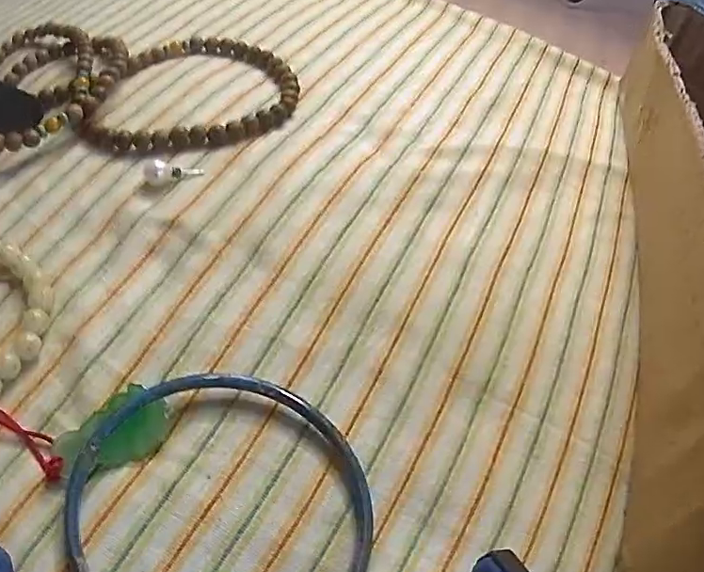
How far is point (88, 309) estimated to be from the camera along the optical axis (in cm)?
14.6

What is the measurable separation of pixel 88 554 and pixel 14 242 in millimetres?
100

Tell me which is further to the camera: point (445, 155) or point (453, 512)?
point (445, 155)

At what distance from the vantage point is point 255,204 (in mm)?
177

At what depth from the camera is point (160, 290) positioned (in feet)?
0.504

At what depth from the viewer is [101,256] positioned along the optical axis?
157 millimetres

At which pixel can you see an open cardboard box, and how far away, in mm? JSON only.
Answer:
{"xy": [693, 331], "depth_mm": 129}

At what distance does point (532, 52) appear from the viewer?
28.2cm

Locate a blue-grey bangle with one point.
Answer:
[222, 519]

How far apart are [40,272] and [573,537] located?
0.163 meters

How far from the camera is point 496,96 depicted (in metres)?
0.242

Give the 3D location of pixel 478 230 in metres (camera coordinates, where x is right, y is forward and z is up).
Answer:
(0.042, 0.187, 0.019)

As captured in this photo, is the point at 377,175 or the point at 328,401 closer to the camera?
the point at 328,401

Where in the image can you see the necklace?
(175, 105)

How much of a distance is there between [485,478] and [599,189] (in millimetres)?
134

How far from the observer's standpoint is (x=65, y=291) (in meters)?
0.149

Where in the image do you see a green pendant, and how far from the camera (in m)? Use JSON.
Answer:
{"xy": [128, 435], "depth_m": 0.127}

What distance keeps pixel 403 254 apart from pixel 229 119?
8.1 centimetres

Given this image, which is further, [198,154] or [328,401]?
[198,154]

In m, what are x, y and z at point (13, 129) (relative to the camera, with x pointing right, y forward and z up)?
(-0.113, 0.173, 0.059)

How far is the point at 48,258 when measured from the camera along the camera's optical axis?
154 millimetres
